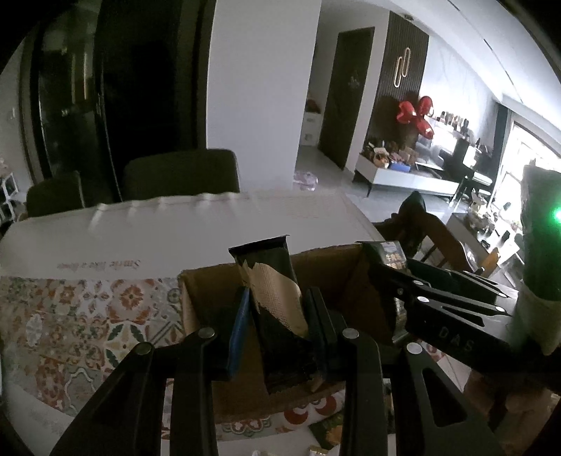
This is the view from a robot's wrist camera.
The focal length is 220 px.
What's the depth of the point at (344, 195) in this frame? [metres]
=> 0.675 m
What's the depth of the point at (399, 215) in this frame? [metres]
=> 0.634 m
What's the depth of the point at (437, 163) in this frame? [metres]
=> 2.537 m
